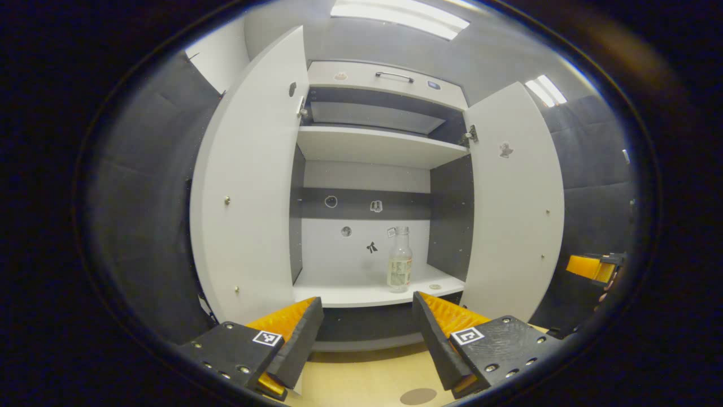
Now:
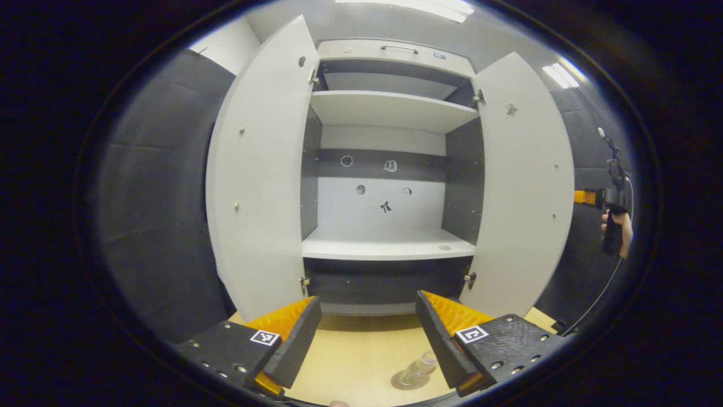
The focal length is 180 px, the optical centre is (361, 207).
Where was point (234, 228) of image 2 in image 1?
[238, 312]
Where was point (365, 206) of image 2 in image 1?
[350, 248]
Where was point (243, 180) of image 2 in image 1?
[237, 256]
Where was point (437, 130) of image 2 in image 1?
[423, 166]
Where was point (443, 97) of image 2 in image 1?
[431, 130]
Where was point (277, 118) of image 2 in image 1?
[267, 166]
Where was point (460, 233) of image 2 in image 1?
[447, 269]
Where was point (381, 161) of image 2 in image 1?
[366, 202]
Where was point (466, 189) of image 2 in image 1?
[452, 226]
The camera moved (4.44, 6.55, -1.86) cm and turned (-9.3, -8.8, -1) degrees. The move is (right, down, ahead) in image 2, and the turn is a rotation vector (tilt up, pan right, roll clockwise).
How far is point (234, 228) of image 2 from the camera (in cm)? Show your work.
In image 1: (238, 312)
Lens distortion: too large to triangulate
Depth: about 16.9 cm
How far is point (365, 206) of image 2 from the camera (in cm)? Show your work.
In image 1: (350, 248)
Lens distortion: small
Without the rotation = (350, 248) rotated by (9.3, 8.8, 1) degrees = (377, 218)
Parallax in x = 377 - 365 = 12 px
Pixels from centre = 377 - 361 = 16 px
Depth = (focal length * move right - pixels from centre * move ahead) / parallax = (180 * 4.44 - 16 * (-1.86)) / 12 = (799.2 - (-29.76)) / 12 = 828.96 / 12 = 69.1 cm
